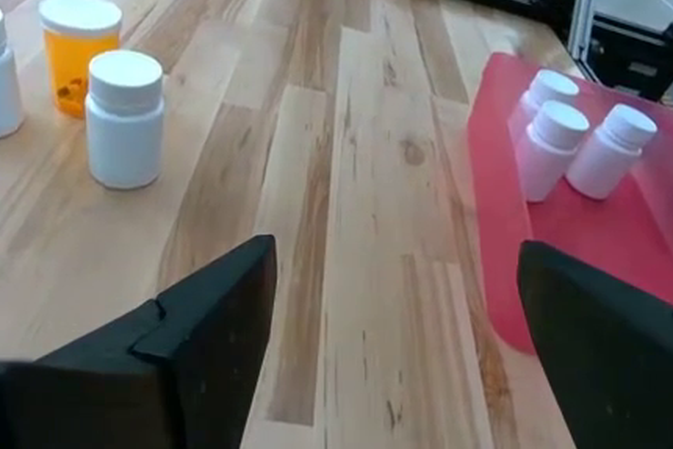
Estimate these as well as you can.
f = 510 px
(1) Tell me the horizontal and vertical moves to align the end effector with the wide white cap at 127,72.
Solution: left: 5.1 inches, then up: 0.7 inches
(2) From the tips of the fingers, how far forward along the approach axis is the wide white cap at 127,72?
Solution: 6.6 inches
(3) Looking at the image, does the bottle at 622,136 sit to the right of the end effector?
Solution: yep
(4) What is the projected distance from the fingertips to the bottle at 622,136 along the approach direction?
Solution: 11.1 inches
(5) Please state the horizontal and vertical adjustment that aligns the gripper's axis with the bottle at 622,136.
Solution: right: 7.6 inches, then down: 1.9 inches
